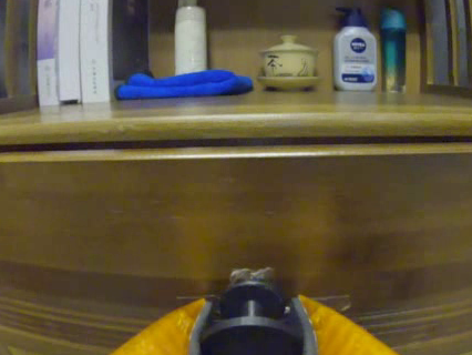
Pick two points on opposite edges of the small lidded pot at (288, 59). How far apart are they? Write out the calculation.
Actual span ~ 7.1 cm
Edges: (262, 62), (316, 62)
Apparent span = 316 - 262 = 54 px
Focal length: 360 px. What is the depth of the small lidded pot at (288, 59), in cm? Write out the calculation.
Distance from the camera = focal length * actual span / apparent span = 360 * 7.1 / 54 = 47.3 cm
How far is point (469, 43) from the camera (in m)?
0.354
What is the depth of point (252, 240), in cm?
15.1
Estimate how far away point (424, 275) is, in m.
0.155
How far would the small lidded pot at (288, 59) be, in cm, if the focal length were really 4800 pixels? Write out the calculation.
Distance from the camera = focal length * actual span / apparent span = 4800 * 7.1 / 54 = 631.1 cm
